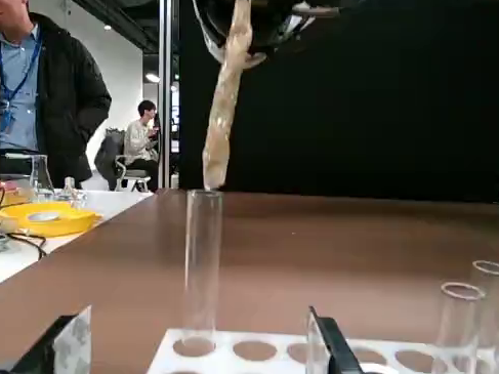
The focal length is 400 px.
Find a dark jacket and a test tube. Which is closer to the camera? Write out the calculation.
Dark jacket: pixel (73, 105), depth ≈ 138.7 cm
Test tube: pixel (203, 205), depth ≈ 20.9 cm
Compare the depths: 20.9 < 138.7
Closer to the camera: test tube
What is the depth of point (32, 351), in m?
0.113
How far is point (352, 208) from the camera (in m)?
1.137
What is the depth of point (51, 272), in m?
0.581
